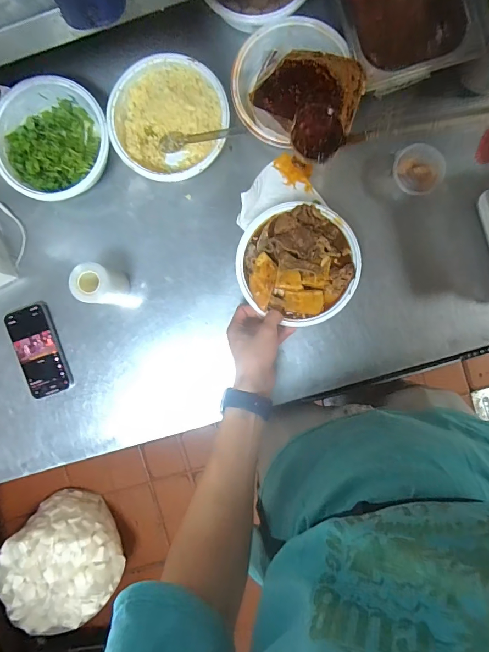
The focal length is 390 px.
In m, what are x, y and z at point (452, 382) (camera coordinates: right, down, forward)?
(0.737, 0.200, 1.372)

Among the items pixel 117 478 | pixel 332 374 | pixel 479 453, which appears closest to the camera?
pixel 479 453

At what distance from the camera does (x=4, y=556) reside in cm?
127.9

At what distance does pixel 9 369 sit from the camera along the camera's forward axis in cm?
63.7

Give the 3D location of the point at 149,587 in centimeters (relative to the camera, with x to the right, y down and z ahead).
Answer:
(-8.4, 23.2, 34.4)

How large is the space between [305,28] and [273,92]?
0.105m

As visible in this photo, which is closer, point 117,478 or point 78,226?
point 78,226

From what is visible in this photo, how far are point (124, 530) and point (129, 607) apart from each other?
133.7cm

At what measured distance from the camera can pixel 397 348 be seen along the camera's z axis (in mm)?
606

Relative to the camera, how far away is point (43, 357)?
2.044 feet

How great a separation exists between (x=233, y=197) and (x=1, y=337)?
434 millimetres

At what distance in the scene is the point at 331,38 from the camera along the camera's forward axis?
0.545m

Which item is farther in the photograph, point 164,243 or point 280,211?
point 164,243

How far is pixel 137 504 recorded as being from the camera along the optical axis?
149.6 cm

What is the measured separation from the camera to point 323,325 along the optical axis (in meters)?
0.605

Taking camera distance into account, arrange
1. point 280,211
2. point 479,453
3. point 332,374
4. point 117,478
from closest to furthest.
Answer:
point 479,453, point 280,211, point 332,374, point 117,478

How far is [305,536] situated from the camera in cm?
32.0

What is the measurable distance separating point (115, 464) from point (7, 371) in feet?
3.264

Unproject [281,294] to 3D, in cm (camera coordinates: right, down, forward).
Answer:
(5.1, -4.4, 54.5)

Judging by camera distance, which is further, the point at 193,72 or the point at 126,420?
the point at 126,420

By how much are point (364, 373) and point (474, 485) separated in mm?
274

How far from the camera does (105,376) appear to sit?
62.8 cm

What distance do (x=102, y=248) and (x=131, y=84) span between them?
24.2cm
